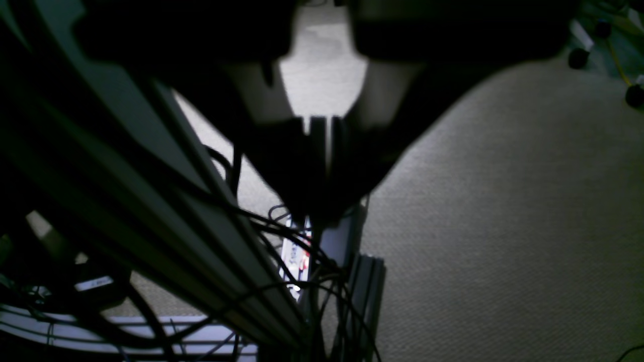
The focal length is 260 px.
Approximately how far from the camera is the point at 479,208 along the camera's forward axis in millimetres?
707

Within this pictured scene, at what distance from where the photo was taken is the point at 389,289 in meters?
0.598

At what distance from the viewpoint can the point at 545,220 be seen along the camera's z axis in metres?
0.671

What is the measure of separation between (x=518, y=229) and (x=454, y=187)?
170mm

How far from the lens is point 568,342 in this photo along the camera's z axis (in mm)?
504

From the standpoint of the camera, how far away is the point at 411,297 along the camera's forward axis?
585 millimetres

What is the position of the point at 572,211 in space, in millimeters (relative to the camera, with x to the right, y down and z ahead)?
(631, 80, 679)

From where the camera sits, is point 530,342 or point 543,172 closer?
point 530,342

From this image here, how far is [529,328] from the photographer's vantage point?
530 millimetres

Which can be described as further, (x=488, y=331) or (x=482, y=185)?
(x=482, y=185)

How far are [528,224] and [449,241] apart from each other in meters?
0.201

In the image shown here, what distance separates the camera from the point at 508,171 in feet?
2.539

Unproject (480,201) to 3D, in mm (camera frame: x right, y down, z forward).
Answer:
(429, 60, 719)

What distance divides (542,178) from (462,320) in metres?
0.477

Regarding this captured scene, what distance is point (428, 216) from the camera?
703 millimetres

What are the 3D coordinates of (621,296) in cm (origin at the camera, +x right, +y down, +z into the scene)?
(63.8, 24.7, 53.8)

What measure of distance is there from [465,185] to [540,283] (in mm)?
276

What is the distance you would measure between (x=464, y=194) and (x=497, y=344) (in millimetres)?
355

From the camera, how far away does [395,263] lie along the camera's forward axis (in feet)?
2.077

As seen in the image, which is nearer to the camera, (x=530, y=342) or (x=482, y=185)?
(x=530, y=342)

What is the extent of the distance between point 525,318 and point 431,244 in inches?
8.19
